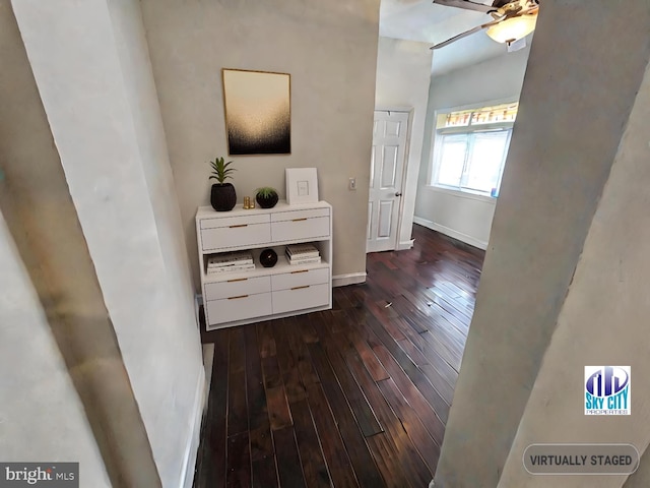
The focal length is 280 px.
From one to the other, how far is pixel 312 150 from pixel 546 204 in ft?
7.00

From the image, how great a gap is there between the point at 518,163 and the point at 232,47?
2.28 metres

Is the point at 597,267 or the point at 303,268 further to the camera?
the point at 303,268

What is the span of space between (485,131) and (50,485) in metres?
5.17

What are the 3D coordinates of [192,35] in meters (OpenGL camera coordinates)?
(-0.97, 1.53, -2.03)

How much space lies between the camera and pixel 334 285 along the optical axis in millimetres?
3045

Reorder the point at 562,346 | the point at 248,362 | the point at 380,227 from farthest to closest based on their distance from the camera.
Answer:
the point at 380,227, the point at 248,362, the point at 562,346

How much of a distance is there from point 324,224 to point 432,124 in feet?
12.9

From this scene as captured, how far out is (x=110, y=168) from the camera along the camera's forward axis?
756 millimetres

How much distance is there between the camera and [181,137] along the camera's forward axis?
220cm

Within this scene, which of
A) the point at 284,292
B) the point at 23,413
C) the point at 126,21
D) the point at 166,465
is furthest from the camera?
the point at 284,292

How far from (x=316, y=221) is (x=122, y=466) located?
6.14 ft

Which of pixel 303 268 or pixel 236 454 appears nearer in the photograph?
pixel 236 454

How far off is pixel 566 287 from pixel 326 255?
79.5 inches

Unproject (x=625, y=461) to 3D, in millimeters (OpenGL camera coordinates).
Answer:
(954, -690, -878)

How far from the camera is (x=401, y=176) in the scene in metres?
3.90

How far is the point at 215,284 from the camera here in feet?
7.26

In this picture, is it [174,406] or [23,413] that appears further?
[174,406]

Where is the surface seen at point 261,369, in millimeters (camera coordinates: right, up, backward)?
(-443, -876, -1930)

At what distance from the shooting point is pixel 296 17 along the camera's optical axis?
220 cm

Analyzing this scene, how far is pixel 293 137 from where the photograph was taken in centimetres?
246

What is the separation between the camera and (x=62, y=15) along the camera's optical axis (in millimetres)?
603

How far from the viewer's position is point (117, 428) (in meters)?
0.81
